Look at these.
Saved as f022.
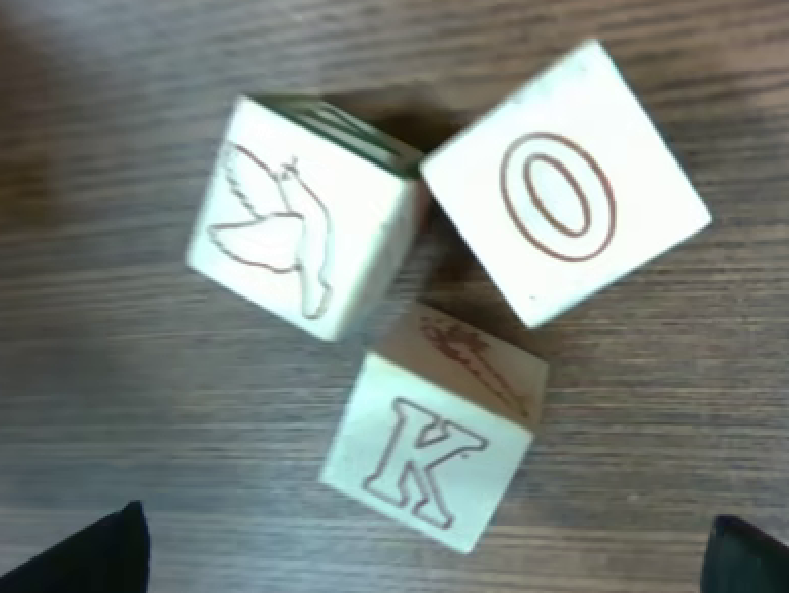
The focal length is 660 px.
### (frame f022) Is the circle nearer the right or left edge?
right

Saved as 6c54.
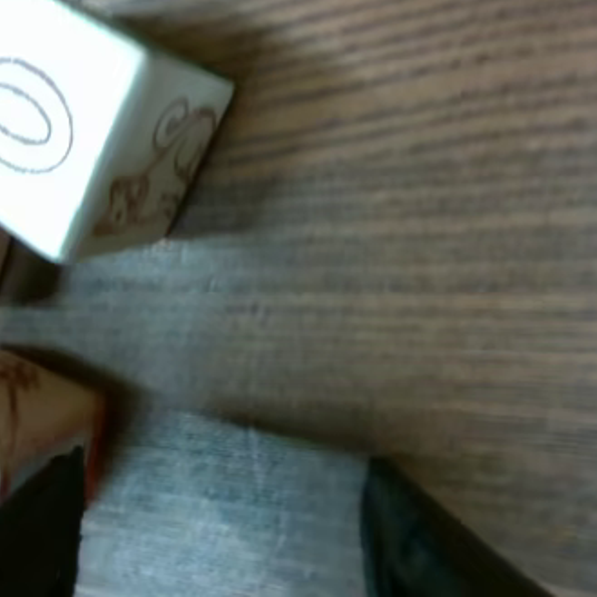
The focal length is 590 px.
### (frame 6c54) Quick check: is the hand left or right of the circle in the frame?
right

